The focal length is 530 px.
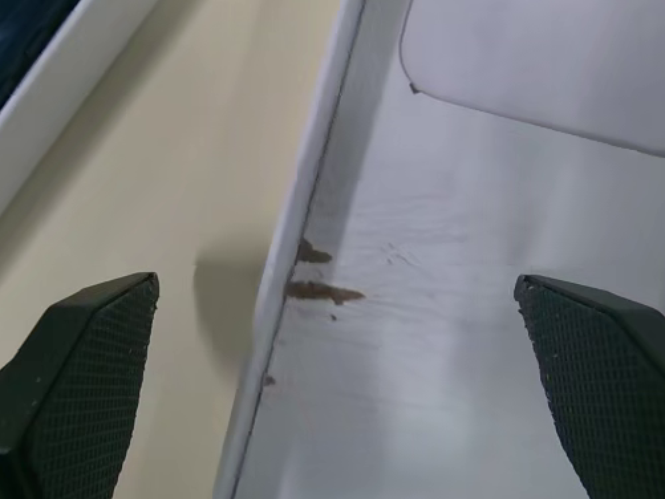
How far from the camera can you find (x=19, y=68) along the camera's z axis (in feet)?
0.332

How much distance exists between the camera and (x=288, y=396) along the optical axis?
0.113 metres

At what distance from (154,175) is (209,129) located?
0.053 feet

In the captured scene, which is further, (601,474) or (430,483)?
(430,483)

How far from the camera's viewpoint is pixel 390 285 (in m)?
0.113

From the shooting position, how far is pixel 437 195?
0.382 feet

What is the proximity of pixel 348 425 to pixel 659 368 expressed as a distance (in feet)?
0.207

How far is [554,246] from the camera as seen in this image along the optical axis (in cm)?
11.7

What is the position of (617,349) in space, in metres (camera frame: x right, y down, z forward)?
(0.039, 0.014, 0.075)

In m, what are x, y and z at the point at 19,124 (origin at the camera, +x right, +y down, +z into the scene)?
(-0.062, -0.025, 0.098)

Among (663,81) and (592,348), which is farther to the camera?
(663,81)

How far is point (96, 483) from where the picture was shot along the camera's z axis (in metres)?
0.068

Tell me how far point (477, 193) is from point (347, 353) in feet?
0.147

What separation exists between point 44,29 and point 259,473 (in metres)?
0.103

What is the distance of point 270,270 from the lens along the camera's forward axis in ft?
0.355

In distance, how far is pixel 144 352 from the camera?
9.0cm

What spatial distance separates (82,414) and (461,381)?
0.078 metres

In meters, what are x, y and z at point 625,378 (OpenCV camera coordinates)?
(0.039, 0.017, 0.074)

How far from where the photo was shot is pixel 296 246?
112 mm

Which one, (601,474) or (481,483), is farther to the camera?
(481,483)
